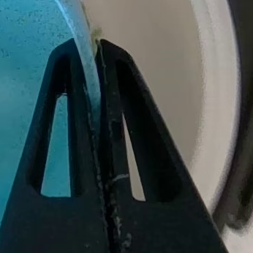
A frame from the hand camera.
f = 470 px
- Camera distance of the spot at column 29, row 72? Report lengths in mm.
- Roughly 146 mm
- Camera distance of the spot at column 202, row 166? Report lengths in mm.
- Roughly 188 mm
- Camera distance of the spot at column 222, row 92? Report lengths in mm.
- Roughly 188 mm
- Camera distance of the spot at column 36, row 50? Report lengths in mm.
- Roughly 143 mm
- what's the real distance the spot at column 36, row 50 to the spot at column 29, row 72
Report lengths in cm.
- Roughly 0.8 cm
